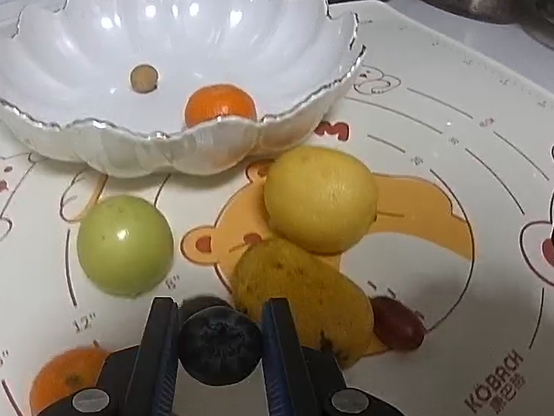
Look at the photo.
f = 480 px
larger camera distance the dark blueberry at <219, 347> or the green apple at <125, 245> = green apple
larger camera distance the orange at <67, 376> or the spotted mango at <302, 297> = spotted mango
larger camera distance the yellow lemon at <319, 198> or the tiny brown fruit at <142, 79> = tiny brown fruit
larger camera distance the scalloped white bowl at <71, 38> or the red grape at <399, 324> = scalloped white bowl
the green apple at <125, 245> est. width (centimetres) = 4.7
